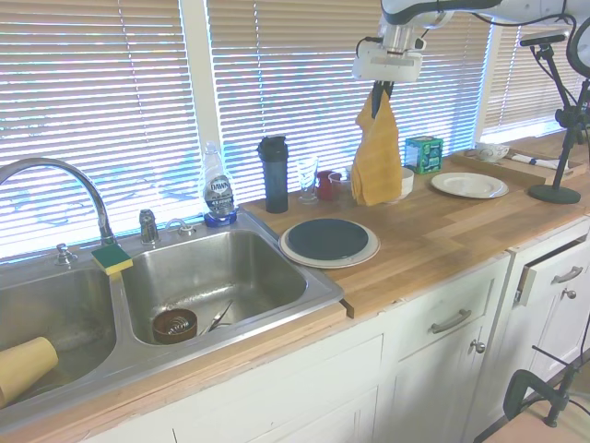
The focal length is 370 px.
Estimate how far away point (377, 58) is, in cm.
90.5
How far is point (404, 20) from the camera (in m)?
0.758
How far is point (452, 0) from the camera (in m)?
0.674
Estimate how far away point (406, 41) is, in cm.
88.5
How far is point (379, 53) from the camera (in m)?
0.898
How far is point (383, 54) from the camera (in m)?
0.905
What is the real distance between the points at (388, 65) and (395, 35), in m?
0.071
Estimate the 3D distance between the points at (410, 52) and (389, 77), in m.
0.075
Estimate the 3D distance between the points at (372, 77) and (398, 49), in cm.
8.7
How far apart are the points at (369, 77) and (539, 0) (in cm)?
38.1
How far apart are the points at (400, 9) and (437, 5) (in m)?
0.078
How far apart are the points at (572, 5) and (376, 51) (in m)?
0.402
